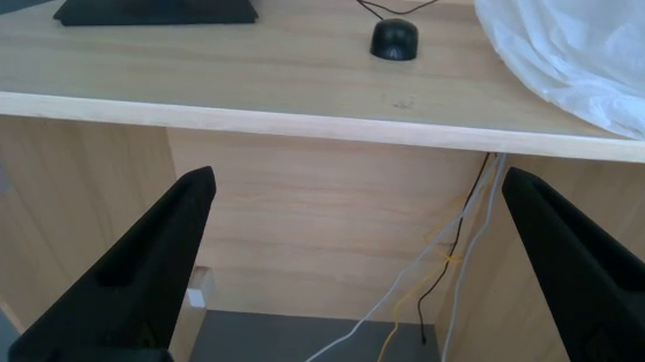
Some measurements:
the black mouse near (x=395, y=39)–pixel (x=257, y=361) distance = 91 centimeters
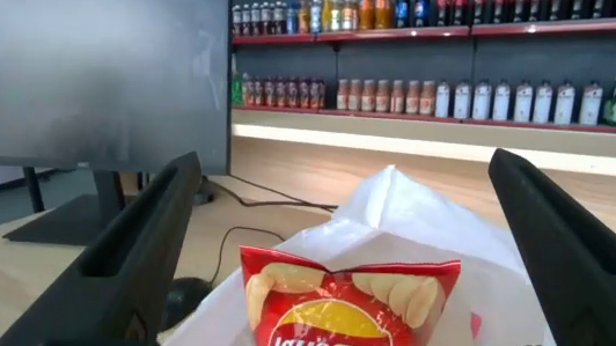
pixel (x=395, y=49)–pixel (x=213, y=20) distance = 152 centimeters
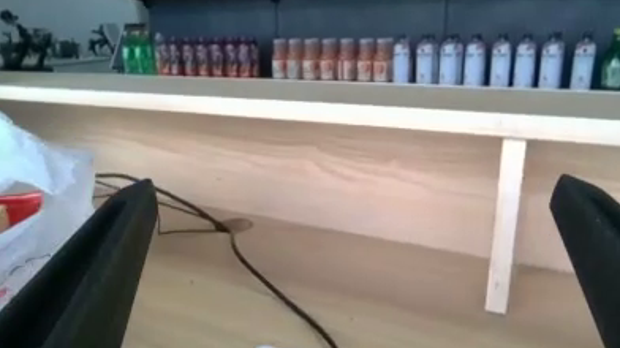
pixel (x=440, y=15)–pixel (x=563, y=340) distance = 164 centimeters
